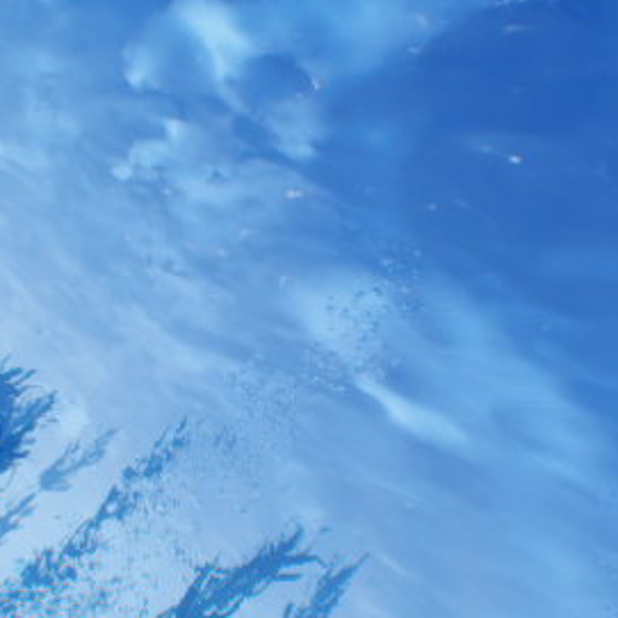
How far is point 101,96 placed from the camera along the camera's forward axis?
1629 cm

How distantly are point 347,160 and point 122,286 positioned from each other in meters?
10.4

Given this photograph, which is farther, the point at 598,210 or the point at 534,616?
the point at 534,616

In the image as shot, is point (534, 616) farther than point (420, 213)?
Yes

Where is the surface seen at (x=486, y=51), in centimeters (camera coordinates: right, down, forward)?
(223, -337, 1026)

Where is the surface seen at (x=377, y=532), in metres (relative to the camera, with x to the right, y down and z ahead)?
(1.63, 5.87, 19.46)

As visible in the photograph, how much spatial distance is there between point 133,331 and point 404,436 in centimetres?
985

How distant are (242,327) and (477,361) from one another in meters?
6.36

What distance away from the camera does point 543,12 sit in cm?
956

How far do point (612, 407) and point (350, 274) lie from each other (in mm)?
4955

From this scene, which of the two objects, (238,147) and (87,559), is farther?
(87,559)

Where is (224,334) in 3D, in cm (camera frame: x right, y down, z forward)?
(-229, 67, 1875)

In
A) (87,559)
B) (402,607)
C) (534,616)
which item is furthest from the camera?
(87,559)

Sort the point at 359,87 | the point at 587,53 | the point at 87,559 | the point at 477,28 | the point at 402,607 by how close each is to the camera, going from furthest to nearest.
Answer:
1. the point at 87,559
2. the point at 402,607
3. the point at 359,87
4. the point at 477,28
5. the point at 587,53

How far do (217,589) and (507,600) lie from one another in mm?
9950

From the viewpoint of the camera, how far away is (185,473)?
26.2 meters

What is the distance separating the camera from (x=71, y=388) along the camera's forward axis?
29468 millimetres

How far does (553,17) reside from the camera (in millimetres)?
9529

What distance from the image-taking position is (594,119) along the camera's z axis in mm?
9951

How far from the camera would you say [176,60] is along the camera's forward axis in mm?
14049

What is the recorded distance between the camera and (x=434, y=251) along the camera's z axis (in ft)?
42.0

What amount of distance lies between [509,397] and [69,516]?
3757cm

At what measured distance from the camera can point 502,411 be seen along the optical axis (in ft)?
45.8
